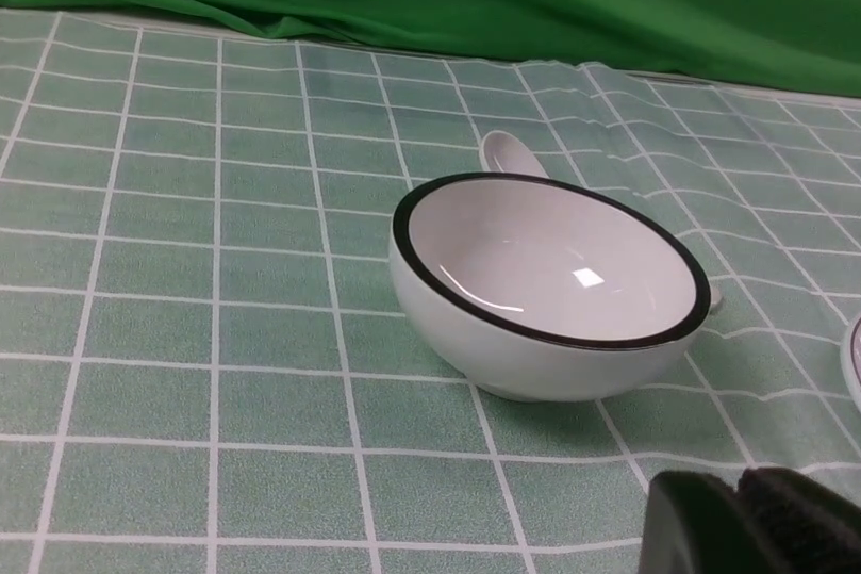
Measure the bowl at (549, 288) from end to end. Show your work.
Actual size ≈ 11.1 cm
Opposite edges: (393, 283), (708, 292)
Apparent size = √((708 - 393)² + (292 - 283)²) = 315 px
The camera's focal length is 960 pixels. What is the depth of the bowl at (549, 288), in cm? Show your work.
Depth = focal length · actual size / apparent size = 960 · 11.1 / 315 = 33.8 cm
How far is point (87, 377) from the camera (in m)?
0.328
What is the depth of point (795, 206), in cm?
52.4
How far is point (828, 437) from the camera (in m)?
0.363
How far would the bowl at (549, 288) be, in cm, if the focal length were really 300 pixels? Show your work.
Depth = focal length · actual size / apparent size = 300 · 11.1 / 315 = 10.6 cm
